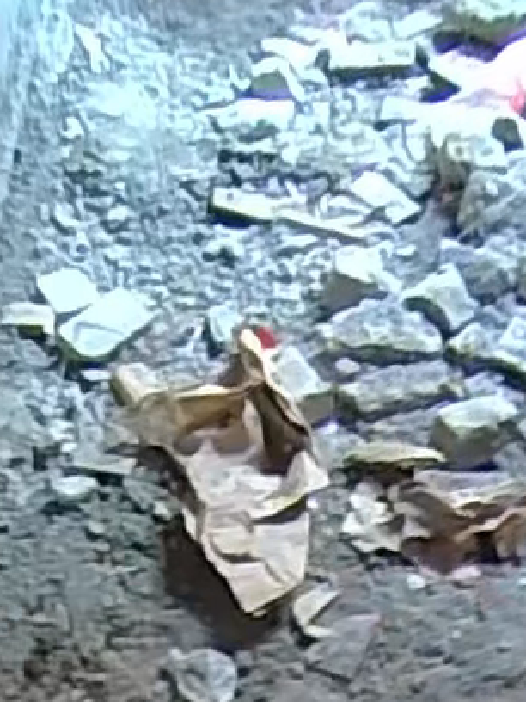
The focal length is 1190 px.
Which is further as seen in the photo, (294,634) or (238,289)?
(238,289)

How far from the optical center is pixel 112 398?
5.763 feet

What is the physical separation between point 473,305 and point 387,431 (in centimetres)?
29.5

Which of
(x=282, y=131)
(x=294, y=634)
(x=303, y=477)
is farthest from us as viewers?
(x=282, y=131)

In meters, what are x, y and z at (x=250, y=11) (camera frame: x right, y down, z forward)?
(-0.027, -0.678, 2.467)

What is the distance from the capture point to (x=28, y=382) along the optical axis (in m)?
1.767

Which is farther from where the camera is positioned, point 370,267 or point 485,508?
point 370,267

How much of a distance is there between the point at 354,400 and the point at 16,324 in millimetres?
525

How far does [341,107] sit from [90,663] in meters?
1.257

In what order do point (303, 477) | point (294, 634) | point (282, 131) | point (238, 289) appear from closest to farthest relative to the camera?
point (294, 634) → point (303, 477) → point (238, 289) → point (282, 131)

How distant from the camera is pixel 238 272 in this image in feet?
6.608

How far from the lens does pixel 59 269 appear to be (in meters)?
1.952

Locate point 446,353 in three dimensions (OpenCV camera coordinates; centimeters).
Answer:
(28.3, 0.5, 186.5)

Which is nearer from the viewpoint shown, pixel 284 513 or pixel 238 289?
pixel 284 513

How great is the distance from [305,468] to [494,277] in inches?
20.33

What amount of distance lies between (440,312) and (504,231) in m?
0.216

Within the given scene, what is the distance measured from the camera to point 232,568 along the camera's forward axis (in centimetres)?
151.5

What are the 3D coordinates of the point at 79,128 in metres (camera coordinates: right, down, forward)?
(-0.338, -0.407, 2.232)

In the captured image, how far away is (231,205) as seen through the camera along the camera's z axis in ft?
6.863

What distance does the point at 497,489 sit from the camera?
166.1 centimetres

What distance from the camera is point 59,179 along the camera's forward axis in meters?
2.088

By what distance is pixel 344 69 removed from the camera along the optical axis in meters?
2.359

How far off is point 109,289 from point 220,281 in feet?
0.625
